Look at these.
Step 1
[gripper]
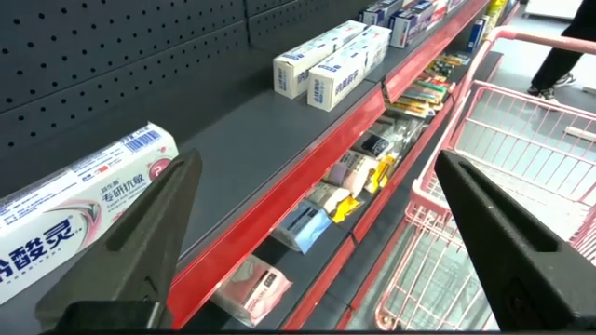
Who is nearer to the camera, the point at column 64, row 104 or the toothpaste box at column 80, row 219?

The toothpaste box at column 80, row 219

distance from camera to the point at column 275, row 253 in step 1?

74.7 cm

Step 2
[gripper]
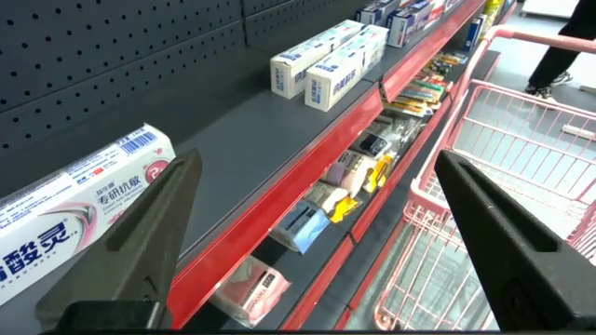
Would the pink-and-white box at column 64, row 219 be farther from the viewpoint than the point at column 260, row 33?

No

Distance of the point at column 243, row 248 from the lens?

30.6 cm

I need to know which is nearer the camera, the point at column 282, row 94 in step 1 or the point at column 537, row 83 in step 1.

The point at column 282, row 94 in step 1

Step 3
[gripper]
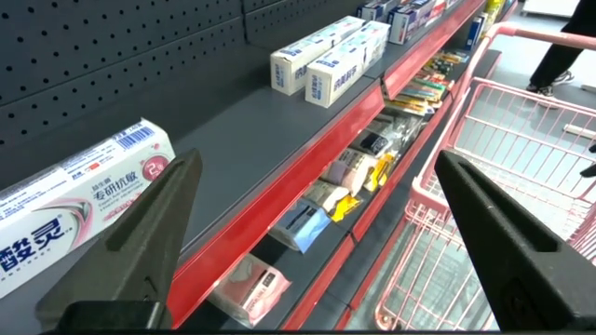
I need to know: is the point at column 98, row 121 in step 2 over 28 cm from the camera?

Yes

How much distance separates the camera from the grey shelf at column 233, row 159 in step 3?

34.7 cm

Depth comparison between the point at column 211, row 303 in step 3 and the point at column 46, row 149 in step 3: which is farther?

The point at column 211, row 303 in step 3

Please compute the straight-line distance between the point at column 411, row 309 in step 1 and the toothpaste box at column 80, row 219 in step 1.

114.5 cm

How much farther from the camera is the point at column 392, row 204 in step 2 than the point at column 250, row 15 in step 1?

71.7 cm

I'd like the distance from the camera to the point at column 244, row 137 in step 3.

37.7 cm

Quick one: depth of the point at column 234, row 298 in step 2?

62.8 cm

